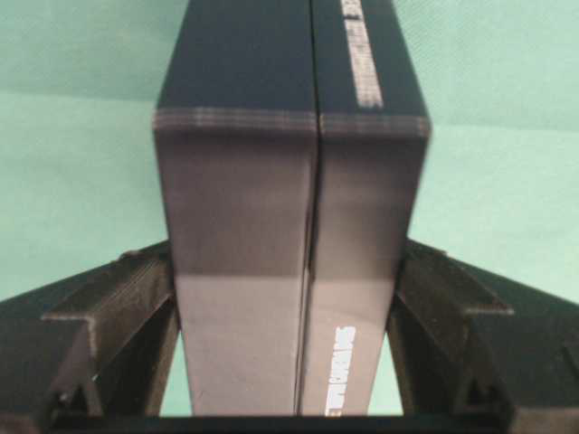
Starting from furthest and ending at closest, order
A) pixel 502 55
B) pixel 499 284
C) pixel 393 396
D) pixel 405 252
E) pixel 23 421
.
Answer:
pixel 393 396
pixel 502 55
pixel 405 252
pixel 499 284
pixel 23 421

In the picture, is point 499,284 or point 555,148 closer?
point 499,284

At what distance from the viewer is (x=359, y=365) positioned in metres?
0.148

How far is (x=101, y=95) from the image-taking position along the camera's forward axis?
9.14 inches

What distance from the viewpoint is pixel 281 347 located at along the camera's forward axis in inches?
5.57

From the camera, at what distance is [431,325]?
111mm

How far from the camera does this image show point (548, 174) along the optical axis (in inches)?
9.68

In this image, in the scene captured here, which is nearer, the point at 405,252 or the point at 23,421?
the point at 23,421

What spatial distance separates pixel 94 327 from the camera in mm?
93

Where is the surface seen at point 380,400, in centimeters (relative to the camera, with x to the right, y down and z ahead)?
(4.9, 9.0, 30.3)

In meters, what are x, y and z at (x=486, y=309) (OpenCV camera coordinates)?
(0.032, 0.013, 0.093)

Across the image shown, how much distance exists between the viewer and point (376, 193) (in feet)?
0.351

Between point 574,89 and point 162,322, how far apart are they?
0.187m

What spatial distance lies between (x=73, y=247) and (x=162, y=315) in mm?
147

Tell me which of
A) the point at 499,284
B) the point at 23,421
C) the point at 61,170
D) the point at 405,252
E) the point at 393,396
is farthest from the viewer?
the point at 393,396

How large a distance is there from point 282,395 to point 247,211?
0.221ft

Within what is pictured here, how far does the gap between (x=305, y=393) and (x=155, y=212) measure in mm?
127

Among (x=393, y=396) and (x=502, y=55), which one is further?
(x=393, y=396)

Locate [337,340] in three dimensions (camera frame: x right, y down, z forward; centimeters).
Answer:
(1.2, 2.8, 14.1)

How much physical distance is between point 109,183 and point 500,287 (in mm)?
186

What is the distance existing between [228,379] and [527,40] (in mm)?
168

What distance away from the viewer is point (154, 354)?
0.126m

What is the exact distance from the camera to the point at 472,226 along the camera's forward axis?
0.844 feet
